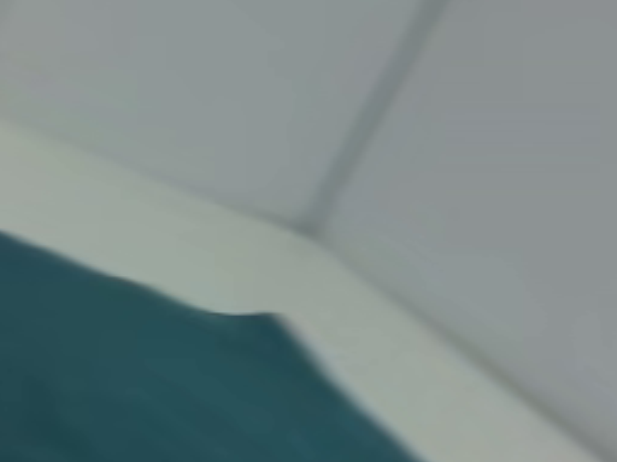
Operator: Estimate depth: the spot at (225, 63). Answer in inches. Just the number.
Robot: 46.0
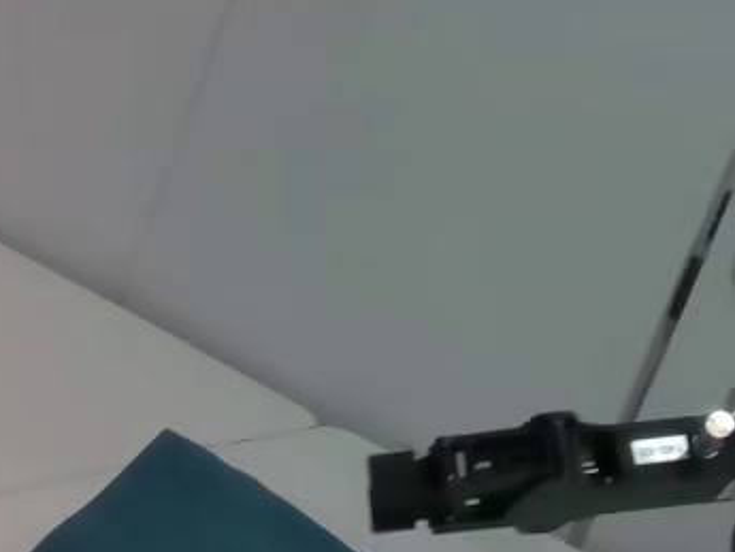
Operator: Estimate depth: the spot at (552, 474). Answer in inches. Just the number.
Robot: 20.1
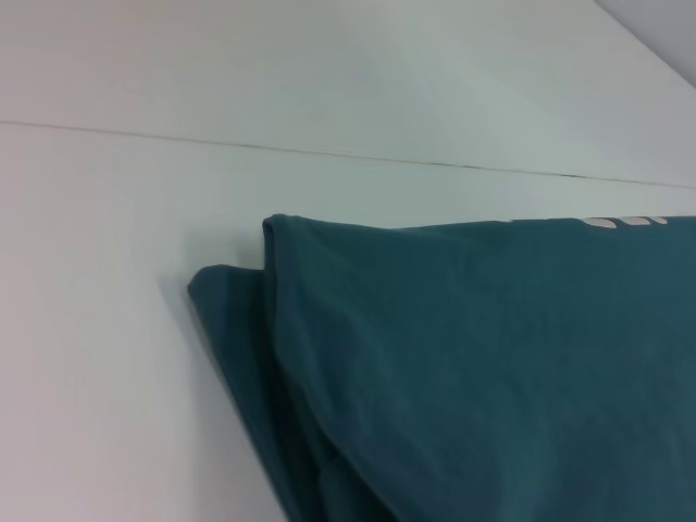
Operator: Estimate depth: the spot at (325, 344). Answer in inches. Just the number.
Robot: 11.1
